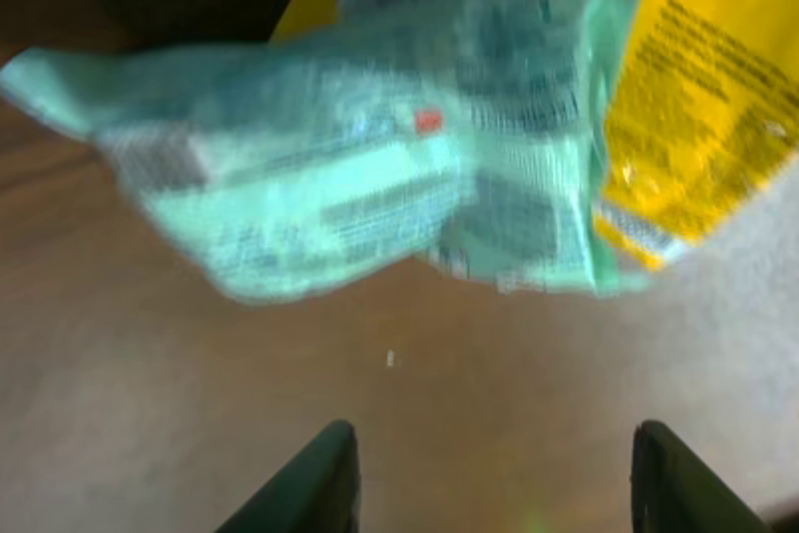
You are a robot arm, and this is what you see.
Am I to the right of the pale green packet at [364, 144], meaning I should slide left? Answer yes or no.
yes

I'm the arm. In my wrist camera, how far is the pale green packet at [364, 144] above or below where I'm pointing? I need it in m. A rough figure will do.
That's 0.03 m up, gripper frame.

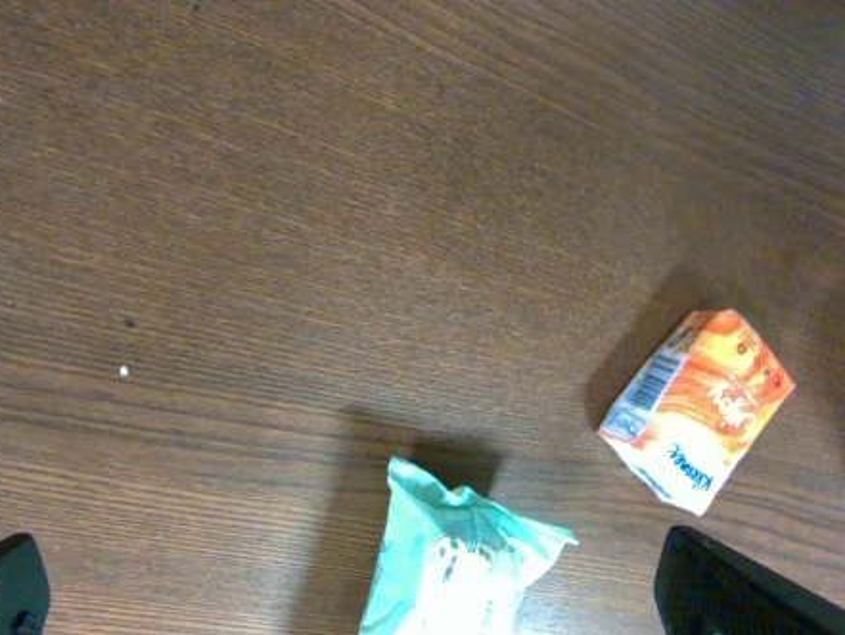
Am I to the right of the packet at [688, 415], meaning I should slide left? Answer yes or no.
no

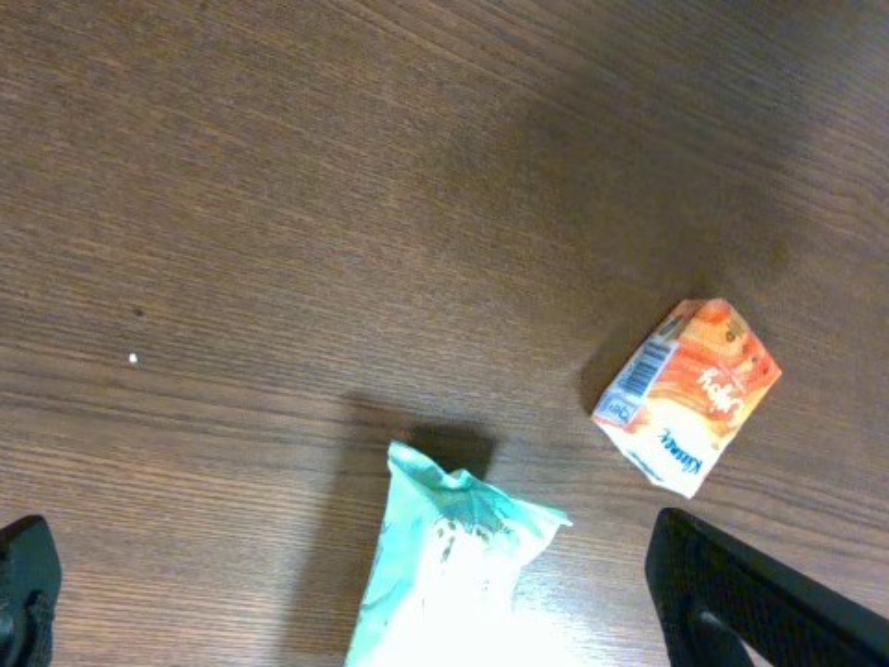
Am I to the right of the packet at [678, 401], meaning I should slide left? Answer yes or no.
no

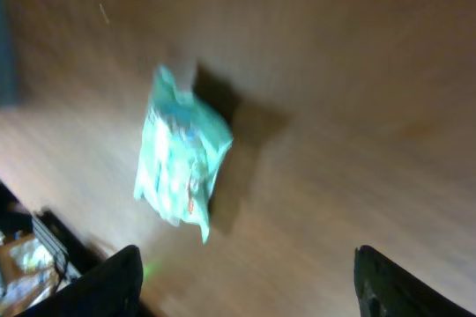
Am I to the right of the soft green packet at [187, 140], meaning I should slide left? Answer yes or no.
yes

